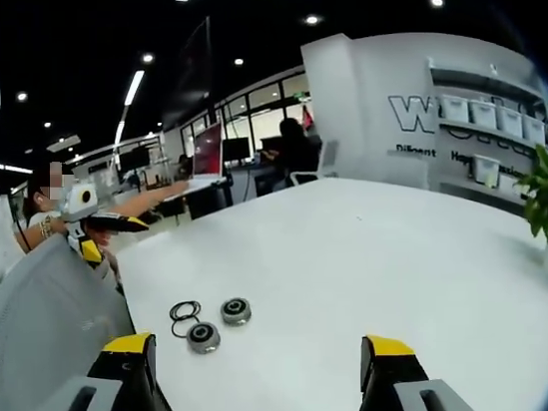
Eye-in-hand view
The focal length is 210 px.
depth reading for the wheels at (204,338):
7.8 inches
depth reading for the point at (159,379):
5.9 inches
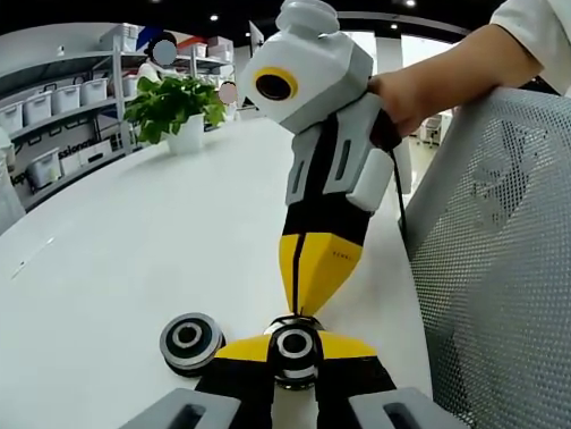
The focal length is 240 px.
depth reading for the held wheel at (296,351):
4.7 inches
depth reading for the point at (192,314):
5.5 inches
